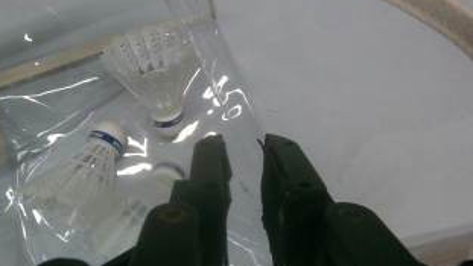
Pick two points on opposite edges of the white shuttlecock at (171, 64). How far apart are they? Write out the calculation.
Actual size ≈ 5.0 cm
Edge pixels: (134, 95), (192, 48)
Size in pixels = √((192 − 134)² + (95 − 48)²) = 75 px
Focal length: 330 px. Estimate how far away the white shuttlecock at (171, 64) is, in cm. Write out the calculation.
Distance from the camera = focal length × actual size / size in pixels = 330 × 5.0 / 75 = 22.0 cm
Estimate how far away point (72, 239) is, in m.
0.245
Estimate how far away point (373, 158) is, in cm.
31.5
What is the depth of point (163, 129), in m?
0.256
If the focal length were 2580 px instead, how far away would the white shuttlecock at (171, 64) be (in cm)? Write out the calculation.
Distance from the camera = focal length × actual size / size in pixels = 2580 × 5.0 / 75 = 172.0 cm
